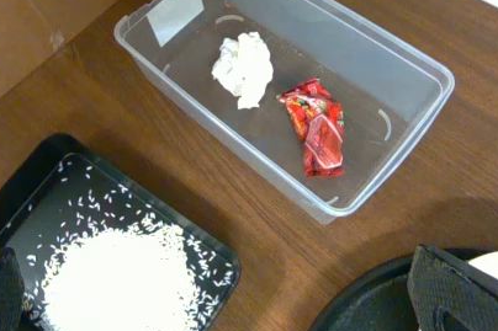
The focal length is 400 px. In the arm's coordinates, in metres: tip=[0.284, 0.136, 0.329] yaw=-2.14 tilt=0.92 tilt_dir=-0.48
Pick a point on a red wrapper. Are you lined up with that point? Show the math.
Red wrapper: pixel (314, 111)
Where the gripper would land if lowered vertically: (255, 311)
Offset right in the picture ≈ 0.072 m
Offset up in the picture ≈ 0.205 m
Picture right, in the arm's axes = (cos(yaw), sin(yaw)) = (cos(-2.14), sin(-2.14)) = (-0.539, -0.842)
Picture up, in the arm's axes = (-sin(yaw), cos(yaw)) = (0.842, -0.539)
Move = offset right · picture right + offset up · picture up = 0.072 · (-0.539, -0.842) + 0.205 · (0.842, -0.539) = (0.134, -0.171) m
New position = tip + move = (0.284, 0.136) + (0.134, -0.171) = (0.418, -0.035) m
Distance to move = √(0.134² + (-0.171)²) = 0.217 m
Lined up (within 0.02 m)? 0.217 ≥ 0.02, so no
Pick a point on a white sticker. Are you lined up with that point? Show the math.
White sticker: pixel (181, 6)
Where the gripper would land if lowered vertically: (255, 311)
Offset right in the picture ≈ -0.082 m
Offset up in the picture ≈ 0.345 m
Picture right, in the arm's axes = (cos(yaw), sin(yaw)) = (cos(-2.14), sin(-2.14)) = (-0.539, -0.842)
Picture up, in the arm's axes = (-sin(yaw), cos(yaw)) = (0.842, -0.539)
Move = offset right · picture right + offset up · picture up = -0.082 · (-0.539, -0.842) + 0.345 · (0.842, -0.539) = (0.335, -0.117) m
New position = tip + move = (0.284, 0.136) + (0.335, -0.117) = (0.619, 0.019) m
Distance to move = √(0.335² + (-0.117)²) = 0.355 m
Lined up (within 0.02 m)? 0.355 ≥ 0.02, so no
